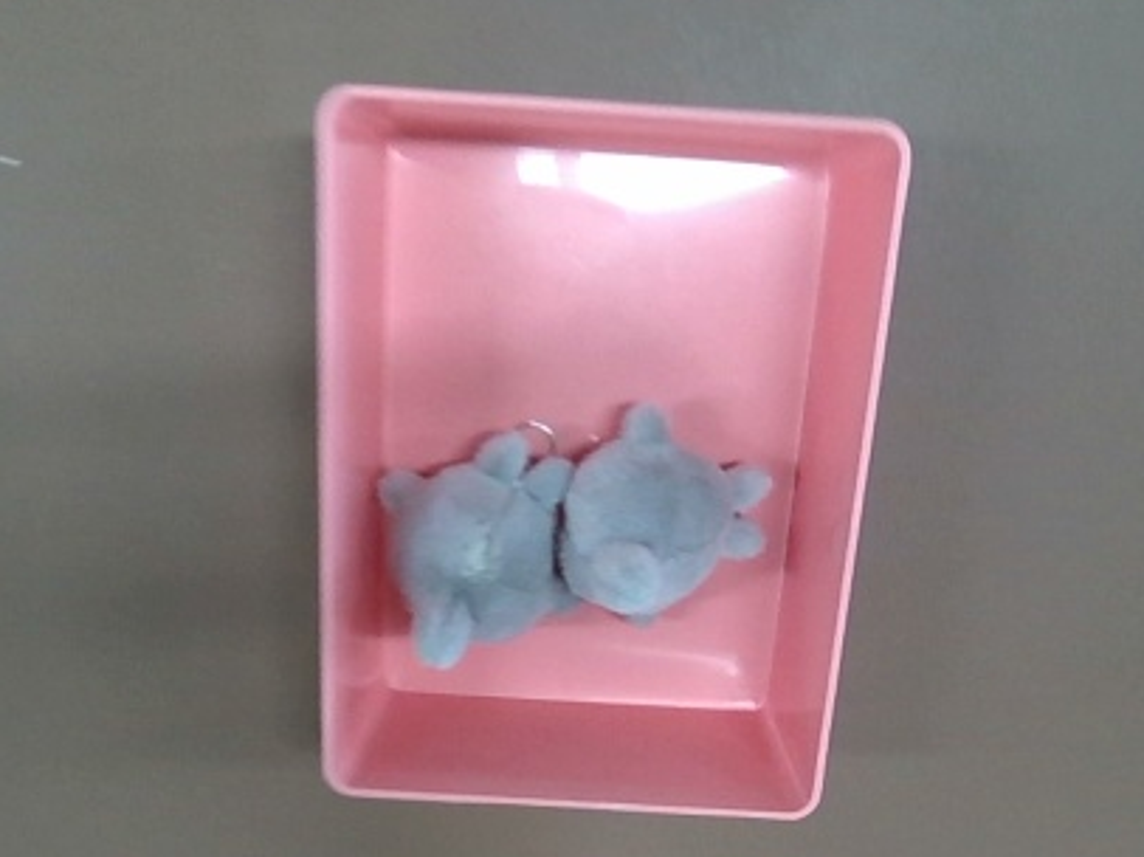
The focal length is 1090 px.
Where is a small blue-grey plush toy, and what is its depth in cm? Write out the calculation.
Position in the image: (652, 517)
Opposite edges: (610, 611), (699, 457)
Size in pixels = √((699 − 610)² + (611 − 457)²) = 178 px
Physical size ≈ 8.7 cm
Distance from the camera = focal length × physical size / size in pixels = 1090 × 8.7 / 178 = 53.3 cm
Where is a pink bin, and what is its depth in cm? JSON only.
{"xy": [539, 260], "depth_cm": 54.9}
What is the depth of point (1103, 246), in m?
0.54
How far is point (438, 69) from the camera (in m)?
0.52
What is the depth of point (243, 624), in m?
0.61
